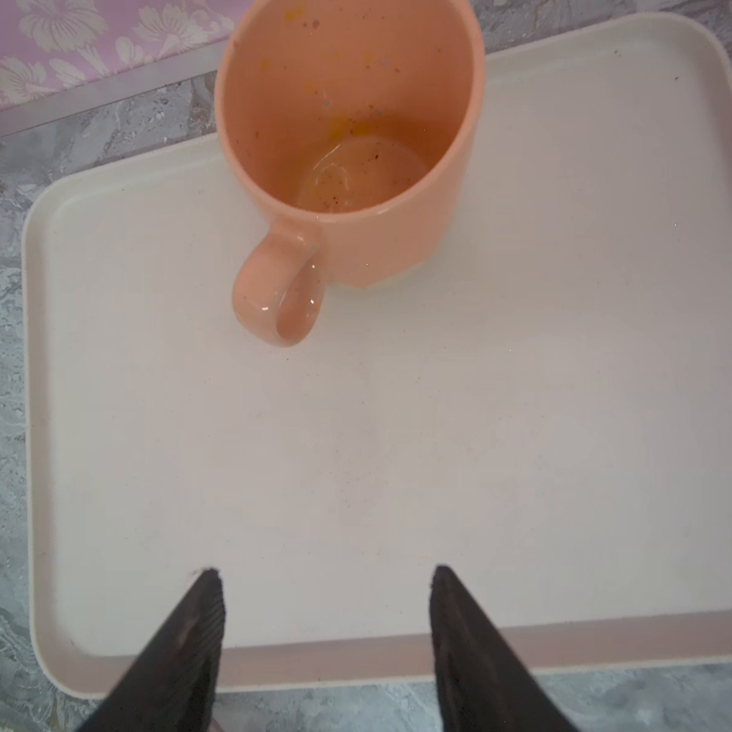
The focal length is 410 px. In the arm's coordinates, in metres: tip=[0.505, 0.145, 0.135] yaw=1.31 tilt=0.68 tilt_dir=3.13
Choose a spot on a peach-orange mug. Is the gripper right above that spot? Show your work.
Peach-orange mug: at (349, 127)
Spot straight below the gripper: (364, 510)
Offset right in the picture ≈ -0.001 m
Offset up in the picture ≈ 0.177 m
Picture right, in the arm's axes = (cos(yaw), sin(yaw)) = (cos(1.31), sin(1.31)) = (0.258, 0.966)
Picture up, in the arm's axes = (-sin(yaw), cos(yaw)) = (-0.966, 0.258)
Move = offset right × picture right + offset up × picture up = -0.001 × (0.258, 0.966) + 0.177 × (-0.966, 0.258) = (-0.171, 0.045) m
Goal = tip + move = (0.505, 0.145) + (-0.171, 0.045) = (0.334, 0.190) m
Distance to move = √((-0.171)² + 0.045²) = 0.177 m
Lined up (within 0.02 m)? 0.177 ≥ 0.02, so no
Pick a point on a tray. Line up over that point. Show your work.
Tray: at (495, 444)
Spot straight below the gripper: (364, 510)
Offset right in the picture ≈ 0.064 m
Offset up in the picture ≈ 0.029 m
Picture right, in the arm's axes = (cos(yaw), sin(yaw)) = (cos(1.31), sin(1.31)) = (0.258, 0.966)
Picture up, in the arm's axes = (-sin(yaw), cos(yaw)) = (-0.966, 0.258)
Move = offset right × picture right + offset up × picture up = 0.064 × (0.258, 0.966) + 0.029 × (-0.966, 0.258) = (-0.012, 0.069) m
Goal = tip + move = (0.505, 0.145) + (-0.012, 0.069) = (0.493, 0.214) m
Distance to move = √((-0.012)² + 0.069²) = 0.070 m
Already lined up (within 0.02 m)? 0.070 ≥ 0.02, so no
